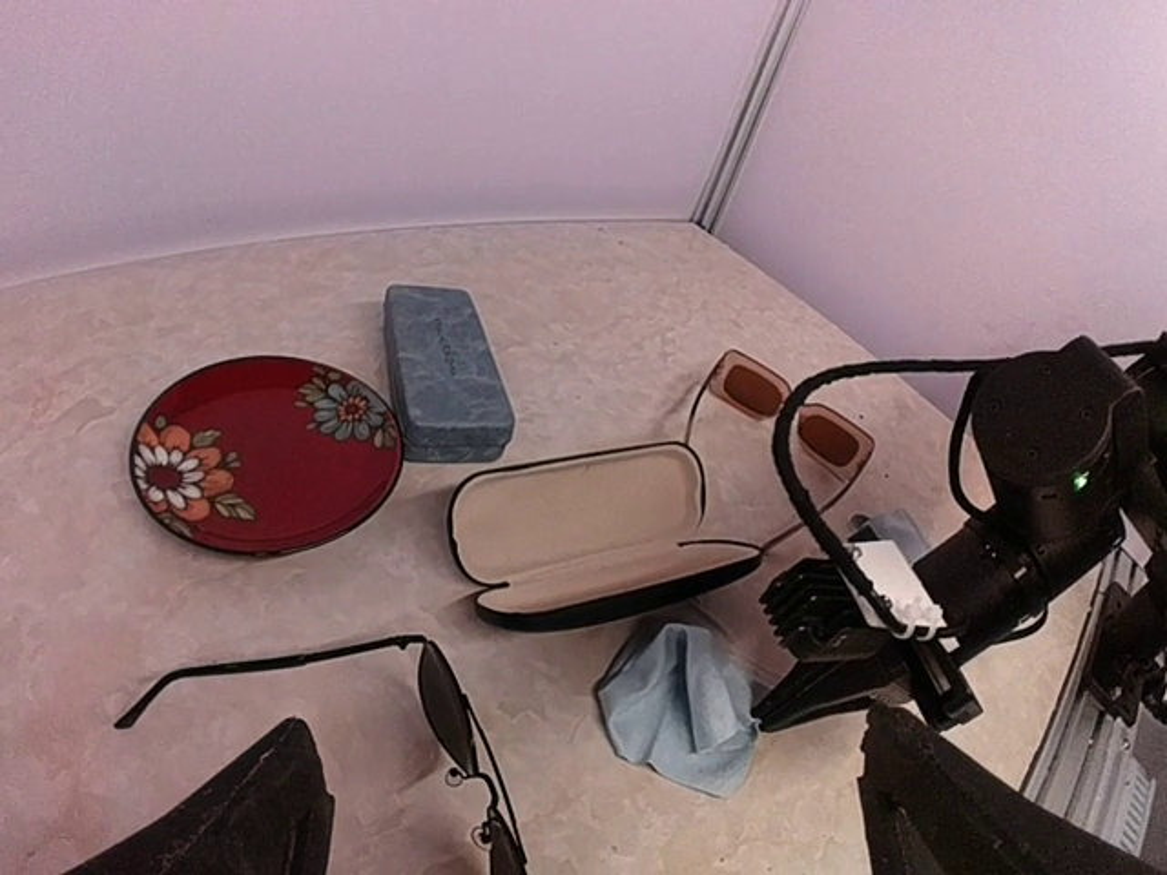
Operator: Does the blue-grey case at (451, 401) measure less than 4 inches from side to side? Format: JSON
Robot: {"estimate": true}
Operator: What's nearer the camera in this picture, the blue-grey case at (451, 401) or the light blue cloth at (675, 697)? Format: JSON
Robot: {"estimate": "light blue cloth"}
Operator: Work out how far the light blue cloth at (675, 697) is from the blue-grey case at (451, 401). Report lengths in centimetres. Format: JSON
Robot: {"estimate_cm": 21.0}
